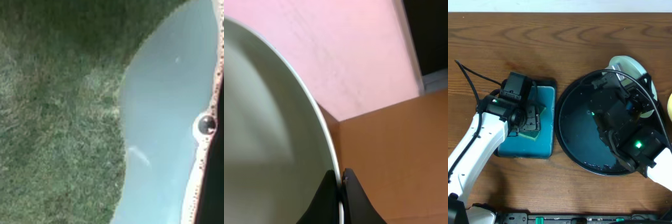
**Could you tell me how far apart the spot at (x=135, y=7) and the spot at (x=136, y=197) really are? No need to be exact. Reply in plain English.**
In the real scene, the spot at (x=135, y=7) and the spot at (x=136, y=197) are separated by 83 mm, point to point.

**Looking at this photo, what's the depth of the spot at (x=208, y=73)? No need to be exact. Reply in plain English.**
The spot at (x=208, y=73) is at a depth of 187 mm.

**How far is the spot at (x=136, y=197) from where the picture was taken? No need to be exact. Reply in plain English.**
The distance from the camera to the spot at (x=136, y=197) is 191 mm.

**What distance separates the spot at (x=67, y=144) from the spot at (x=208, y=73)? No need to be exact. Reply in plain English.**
Taking depth into account, the spot at (x=67, y=144) and the spot at (x=208, y=73) are 69 mm apart.

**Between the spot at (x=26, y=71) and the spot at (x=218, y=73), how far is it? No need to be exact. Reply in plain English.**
distance from the spot at (x=218, y=73) to the spot at (x=26, y=71) is roughly 82 mm

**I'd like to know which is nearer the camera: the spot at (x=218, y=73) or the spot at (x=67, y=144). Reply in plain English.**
Between the spot at (x=218, y=73) and the spot at (x=67, y=144), the one that comes first in depth is the spot at (x=67, y=144).

